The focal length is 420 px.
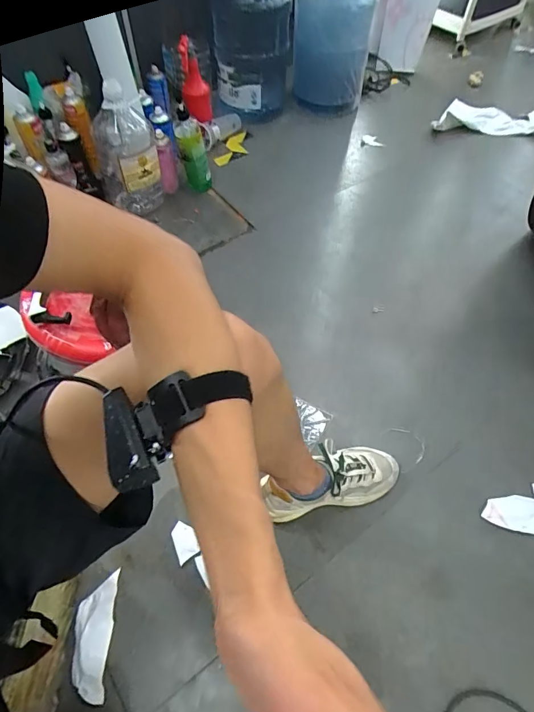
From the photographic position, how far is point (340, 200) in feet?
4.375

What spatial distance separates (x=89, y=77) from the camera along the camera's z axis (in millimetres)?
1166

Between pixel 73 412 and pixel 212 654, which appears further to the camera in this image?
pixel 212 654

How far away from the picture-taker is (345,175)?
1.405 meters

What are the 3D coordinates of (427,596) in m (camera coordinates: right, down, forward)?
(0.279, 0.417, 0.726)

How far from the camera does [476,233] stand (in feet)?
3.959

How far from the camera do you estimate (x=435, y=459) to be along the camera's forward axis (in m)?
0.835

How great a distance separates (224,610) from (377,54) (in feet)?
6.974

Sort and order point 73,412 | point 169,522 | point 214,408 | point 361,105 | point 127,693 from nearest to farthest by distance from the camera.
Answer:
point 214,408
point 73,412
point 127,693
point 169,522
point 361,105

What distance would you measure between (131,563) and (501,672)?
62.7 centimetres

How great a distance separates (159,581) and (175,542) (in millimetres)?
68

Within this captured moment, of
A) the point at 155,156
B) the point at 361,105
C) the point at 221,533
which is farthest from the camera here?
the point at 361,105

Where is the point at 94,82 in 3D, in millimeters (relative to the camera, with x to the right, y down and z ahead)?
(-482, -764, 1166)

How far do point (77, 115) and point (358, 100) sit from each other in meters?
1.018

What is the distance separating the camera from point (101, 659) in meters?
0.650

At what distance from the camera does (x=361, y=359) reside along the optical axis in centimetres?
99.4

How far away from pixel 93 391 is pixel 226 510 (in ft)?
0.662

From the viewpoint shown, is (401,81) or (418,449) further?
(401,81)

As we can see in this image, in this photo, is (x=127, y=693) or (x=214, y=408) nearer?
(x=214, y=408)

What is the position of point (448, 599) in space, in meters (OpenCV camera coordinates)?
(0.314, 0.421, 0.722)

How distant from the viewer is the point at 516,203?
124.6cm

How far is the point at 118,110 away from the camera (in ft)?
3.454

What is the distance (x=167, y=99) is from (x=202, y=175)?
342 millimetres
